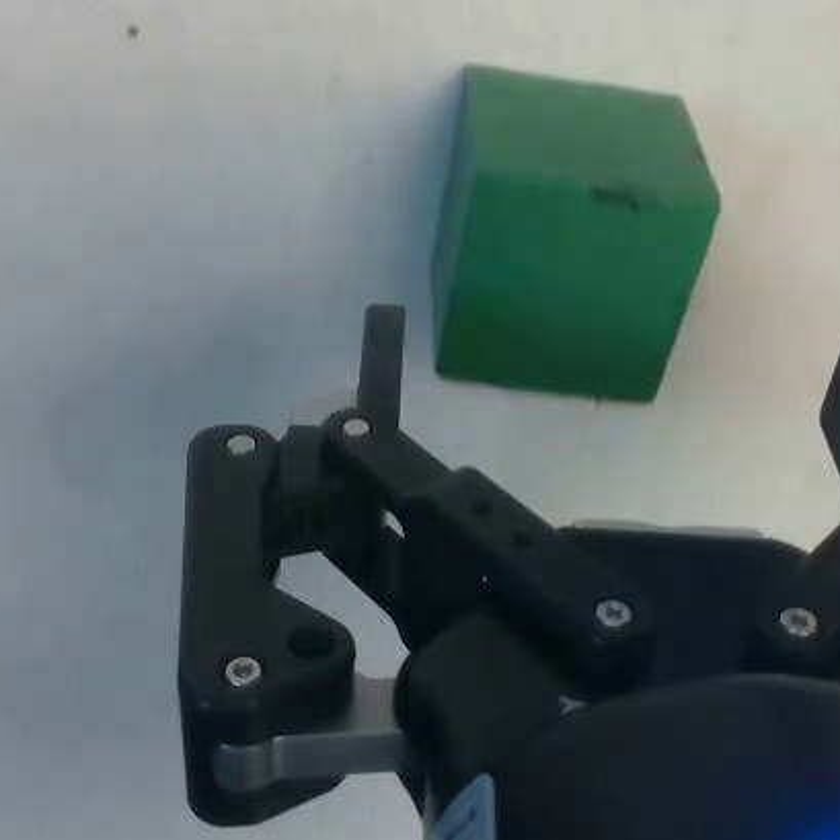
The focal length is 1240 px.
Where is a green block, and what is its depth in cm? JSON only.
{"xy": [567, 228], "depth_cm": 24.8}
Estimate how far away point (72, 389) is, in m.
0.335
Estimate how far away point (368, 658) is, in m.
0.408
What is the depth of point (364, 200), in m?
0.300
